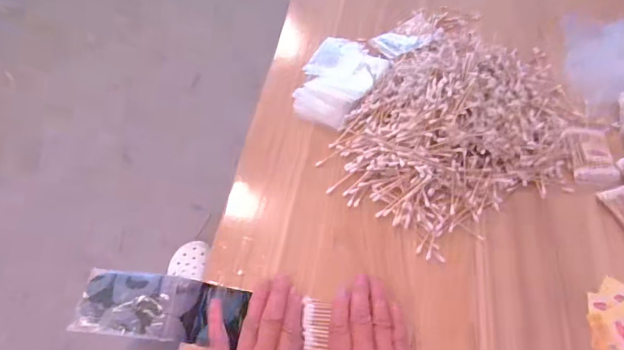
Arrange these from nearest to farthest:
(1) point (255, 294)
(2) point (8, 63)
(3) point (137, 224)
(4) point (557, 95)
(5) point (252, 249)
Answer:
(1) point (255, 294)
(5) point (252, 249)
(4) point (557, 95)
(3) point (137, 224)
(2) point (8, 63)

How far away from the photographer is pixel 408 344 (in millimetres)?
431

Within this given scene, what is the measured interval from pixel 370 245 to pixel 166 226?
70.8 cm

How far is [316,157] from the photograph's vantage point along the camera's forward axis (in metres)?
0.568

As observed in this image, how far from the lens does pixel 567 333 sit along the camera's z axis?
1.480ft

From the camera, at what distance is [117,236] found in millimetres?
1012

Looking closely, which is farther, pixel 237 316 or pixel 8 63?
pixel 8 63

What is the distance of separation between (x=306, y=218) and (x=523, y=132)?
30.1 cm

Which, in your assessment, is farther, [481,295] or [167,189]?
[167,189]

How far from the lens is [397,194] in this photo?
52.3 cm

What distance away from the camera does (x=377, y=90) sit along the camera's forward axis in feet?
1.924

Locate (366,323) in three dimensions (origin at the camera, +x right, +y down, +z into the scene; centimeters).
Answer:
(5.3, 14.7, 43.2)

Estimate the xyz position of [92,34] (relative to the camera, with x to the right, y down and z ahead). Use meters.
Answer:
(-0.717, -0.459, 1.431)

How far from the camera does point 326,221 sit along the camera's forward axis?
0.518 metres

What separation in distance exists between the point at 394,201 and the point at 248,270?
187 mm

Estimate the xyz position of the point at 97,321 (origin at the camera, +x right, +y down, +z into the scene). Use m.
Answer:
(-0.209, 0.143, 0.427)

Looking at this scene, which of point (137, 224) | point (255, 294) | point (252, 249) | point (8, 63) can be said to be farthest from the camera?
point (8, 63)

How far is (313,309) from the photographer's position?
1.477 ft

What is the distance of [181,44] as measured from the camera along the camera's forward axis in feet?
4.449

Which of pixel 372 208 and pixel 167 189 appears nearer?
pixel 372 208

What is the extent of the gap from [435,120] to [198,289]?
33.5 cm

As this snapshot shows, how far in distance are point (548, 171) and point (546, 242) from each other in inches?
3.70

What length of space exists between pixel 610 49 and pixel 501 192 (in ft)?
1.227
